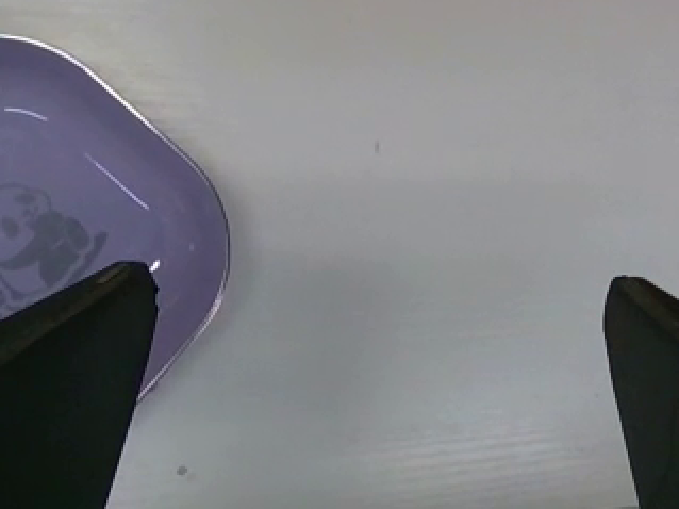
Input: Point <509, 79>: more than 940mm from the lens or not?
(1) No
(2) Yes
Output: 1
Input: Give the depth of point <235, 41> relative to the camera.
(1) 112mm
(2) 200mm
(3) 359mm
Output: 3
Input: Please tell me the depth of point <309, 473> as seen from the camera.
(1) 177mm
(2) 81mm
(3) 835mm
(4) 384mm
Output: 4
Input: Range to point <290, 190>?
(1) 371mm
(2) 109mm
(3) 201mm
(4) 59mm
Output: 1
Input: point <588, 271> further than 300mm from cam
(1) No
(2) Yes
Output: 2
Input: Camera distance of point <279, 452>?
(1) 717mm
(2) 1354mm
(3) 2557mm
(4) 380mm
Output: 4
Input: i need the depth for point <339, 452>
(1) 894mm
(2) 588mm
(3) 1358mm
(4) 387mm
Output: 4
